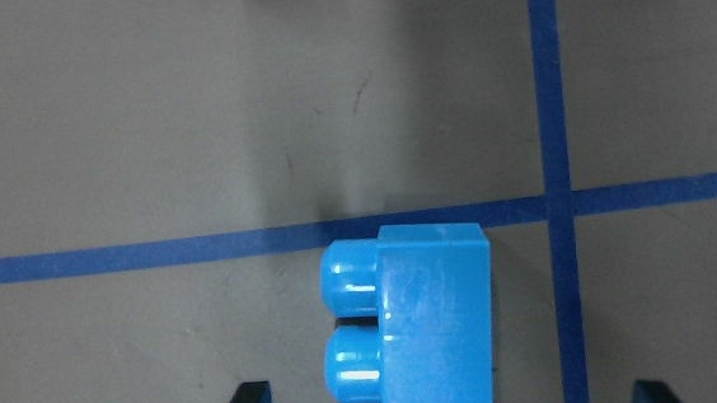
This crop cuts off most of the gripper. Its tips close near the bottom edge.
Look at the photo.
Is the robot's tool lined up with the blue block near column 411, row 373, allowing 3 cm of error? yes
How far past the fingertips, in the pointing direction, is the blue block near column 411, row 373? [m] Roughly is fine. 0.04 m
